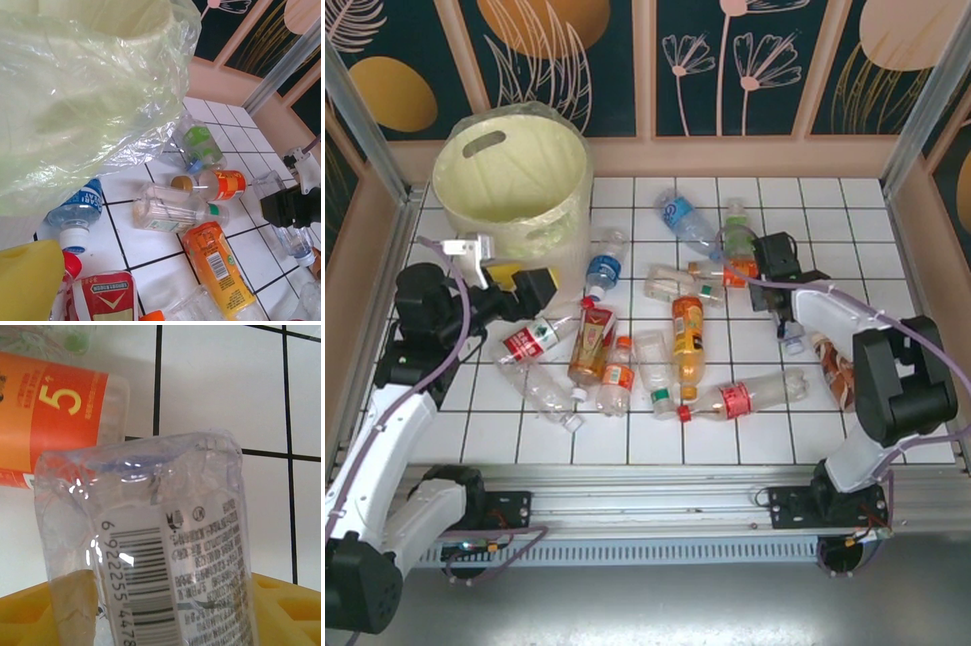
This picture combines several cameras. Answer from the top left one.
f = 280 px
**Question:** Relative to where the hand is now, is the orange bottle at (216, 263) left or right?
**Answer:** right

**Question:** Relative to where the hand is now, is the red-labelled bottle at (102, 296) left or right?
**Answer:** left

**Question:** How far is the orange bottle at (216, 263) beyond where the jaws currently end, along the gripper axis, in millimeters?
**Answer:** 208 millimeters

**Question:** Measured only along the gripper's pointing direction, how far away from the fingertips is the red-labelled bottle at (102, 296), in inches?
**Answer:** 4.3 inches

